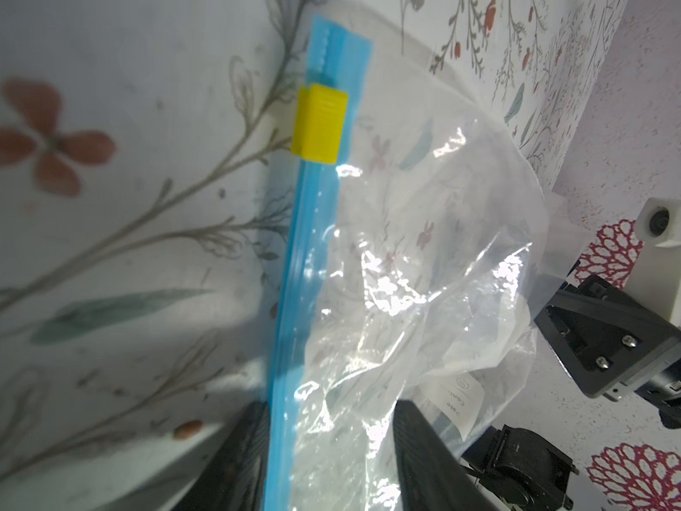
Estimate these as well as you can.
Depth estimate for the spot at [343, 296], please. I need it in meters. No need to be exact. Somewhere near 0.11 m.
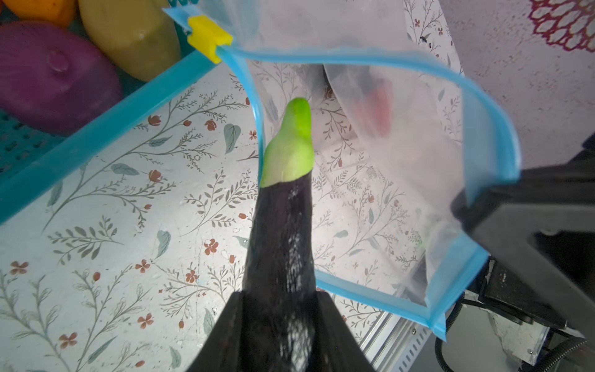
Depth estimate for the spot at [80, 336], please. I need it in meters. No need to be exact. Somewhere near 0.20 m.
